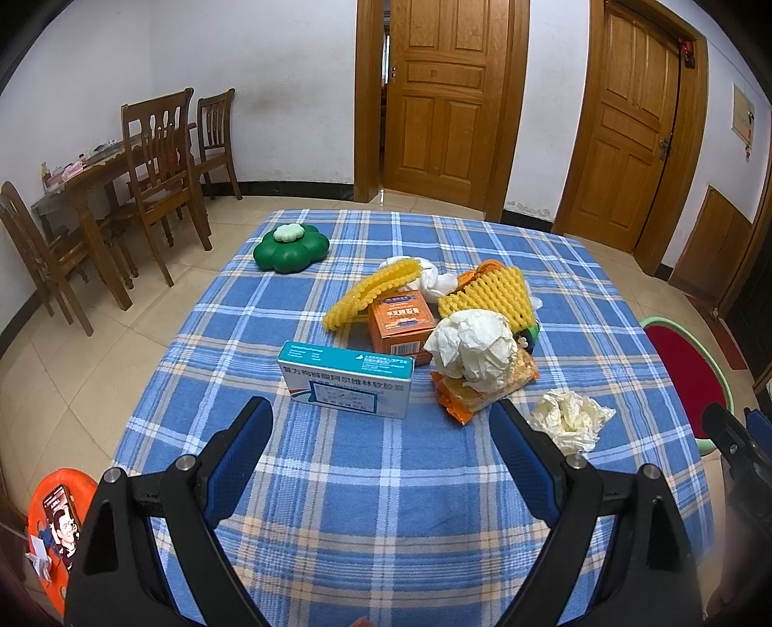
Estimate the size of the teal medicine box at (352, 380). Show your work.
True span: about 8.7 cm
Edges: (280, 371), (410, 389)
Span in the image = sqrt((410 - 280)^2 + (389 - 371)^2) = 131 px
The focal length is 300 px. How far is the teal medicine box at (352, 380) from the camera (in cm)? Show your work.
Distance from the camera = focal length * true span / span in the image = 300 * 8.7 / 131 = 19.9 cm
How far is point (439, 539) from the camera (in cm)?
14.3
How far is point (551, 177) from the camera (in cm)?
142.0
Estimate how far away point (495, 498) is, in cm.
16.1
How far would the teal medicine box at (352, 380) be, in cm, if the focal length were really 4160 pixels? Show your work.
Distance from the camera = focal length * true span / span in the image = 4160 * 8.7 / 131 = 276.3 cm
